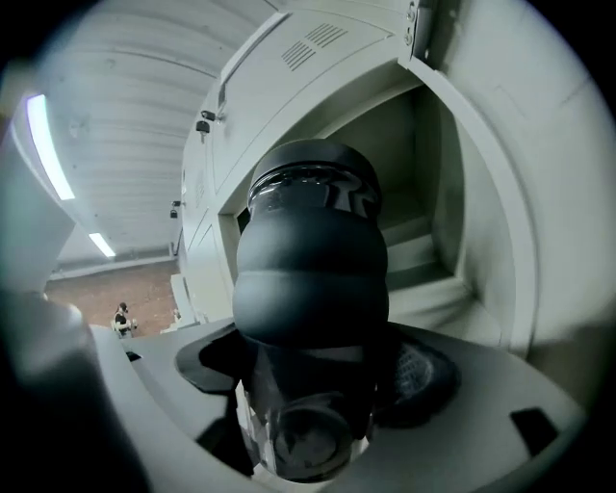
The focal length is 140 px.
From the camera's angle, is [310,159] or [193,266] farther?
[193,266]

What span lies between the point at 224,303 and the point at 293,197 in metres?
0.23

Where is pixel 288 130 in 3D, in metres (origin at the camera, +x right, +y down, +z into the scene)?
(-0.019, -0.098, 0.102)

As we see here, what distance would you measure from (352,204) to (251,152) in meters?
0.13

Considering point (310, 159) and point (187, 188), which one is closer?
point (310, 159)

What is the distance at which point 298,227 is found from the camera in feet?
0.21

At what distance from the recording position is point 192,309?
118.37 inches

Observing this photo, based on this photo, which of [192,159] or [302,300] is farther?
[192,159]

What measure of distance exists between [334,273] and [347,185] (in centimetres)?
5.1

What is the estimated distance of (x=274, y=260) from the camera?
6.7cm

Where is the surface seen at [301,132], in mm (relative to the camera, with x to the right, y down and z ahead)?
(-8, -95, 101)

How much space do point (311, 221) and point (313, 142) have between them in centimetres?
5.5

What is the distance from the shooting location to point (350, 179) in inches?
3.12

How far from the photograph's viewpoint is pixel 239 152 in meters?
0.15

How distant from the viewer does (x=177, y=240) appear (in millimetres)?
2907

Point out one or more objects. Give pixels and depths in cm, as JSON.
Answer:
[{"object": "bottle", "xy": [313, 279], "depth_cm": 6.2}]

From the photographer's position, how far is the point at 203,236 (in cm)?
24.6

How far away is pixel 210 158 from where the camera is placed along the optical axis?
8.32 inches
